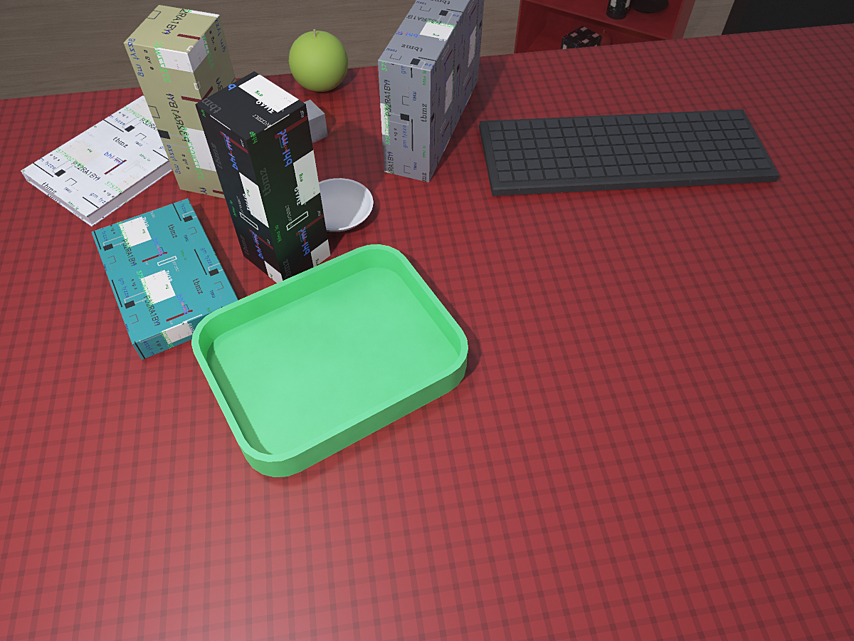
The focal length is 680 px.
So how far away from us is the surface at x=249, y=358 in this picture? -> around 0.691 m
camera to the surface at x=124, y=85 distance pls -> around 2.430 m
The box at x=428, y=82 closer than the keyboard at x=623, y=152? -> yes
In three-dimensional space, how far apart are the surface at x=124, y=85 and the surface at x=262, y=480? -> around 2.261 m
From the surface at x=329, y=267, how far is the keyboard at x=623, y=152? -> around 0.406 m
